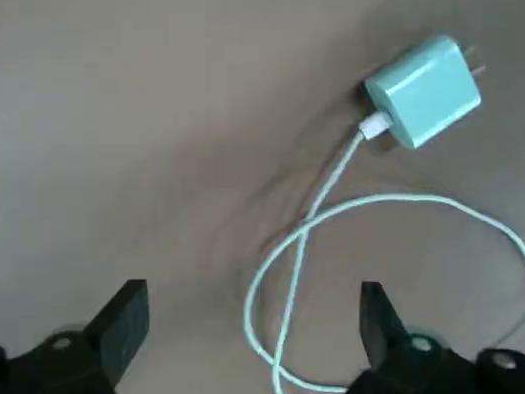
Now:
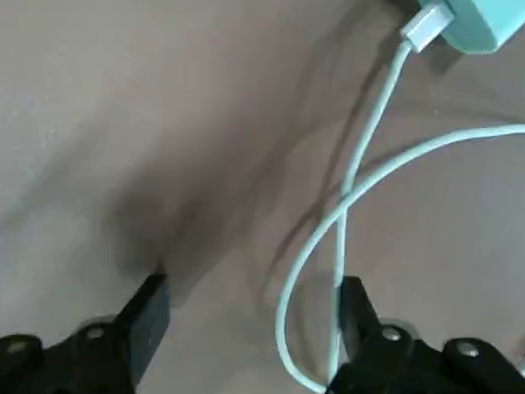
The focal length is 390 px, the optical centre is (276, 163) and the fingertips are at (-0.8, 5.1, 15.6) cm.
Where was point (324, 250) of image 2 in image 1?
[288, 254]
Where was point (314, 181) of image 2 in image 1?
[288, 209]
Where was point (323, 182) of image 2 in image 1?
[295, 209]
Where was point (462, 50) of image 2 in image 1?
[400, 142]
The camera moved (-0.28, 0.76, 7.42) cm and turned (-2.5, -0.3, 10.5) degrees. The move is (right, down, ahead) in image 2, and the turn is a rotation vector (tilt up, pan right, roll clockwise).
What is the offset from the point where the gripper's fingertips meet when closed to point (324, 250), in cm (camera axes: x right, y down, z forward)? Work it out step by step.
In image 1: (288, 254)
Lens distortion: small
With the camera's turn undone = (288, 254) rotated by (2.5, 0.3, -10.5) degrees = (305, 232)
Shift in x = 305 - 324 = -19 px
Pixels from centre = 305 - 276 = 29 px
Depth = (focal length × move right - pixels from centre × move ahead) / shift = (390 × (-0.28) - 29 × 7.42) / (-19) = (-109.2 - 215.18) / (-19) = -324.38 / (-19) = 17.1 cm
Right of the camera = (x - centre x) × depth / focal length = (324 - 276) × 17.1 / 390 = 2.1 cm
Down from the camera = (y - centre y) × depth / focal length = (250 - 163) × 17.1 / 390 = 3.8 cm
From the fingertips = (right, down, depth) - fingertips = (2.1, 3.8, 17.1) - (-0.8, 5.1, 15.6) = (2.9, -1.3, 1.5) cm
Between the fingers? no
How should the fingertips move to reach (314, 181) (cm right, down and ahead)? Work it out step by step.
In image 1: (288, 209)
Lens distortion: small
With the camera's turn undone = (288, 209) rotated by (2.5, 0.3, -10.5) degrees = (297, 189)
Shift in x = 297 - 314 = -17 px
Pixels from centre = 297 - 276 = 21 px
Depth = (focal length × move right - pixels from centre × move ahead) / shift = (390 × (-0.28) - 21 × 7.42) / (-17) = (-109.2 - 155.82) / (-17) = -265.02 / (-17) = 15.6 cm
Right of the camera = (x - centre x) × depth / focal length = (314 - 276) × 15.6 / 390 = 1.5 cm
Down from the camera = (y - centre y) × depth / focal length = (181 - 163) × 15.6 / 390 = 0.7 cm
From the fingertips = (right, down, depth) - fingertips = (1.5, 0.7, 15.6) - (-0.8, 5.1, 15.6) = (2.3, -4.4, 0.0) cm
Between the fingers? no
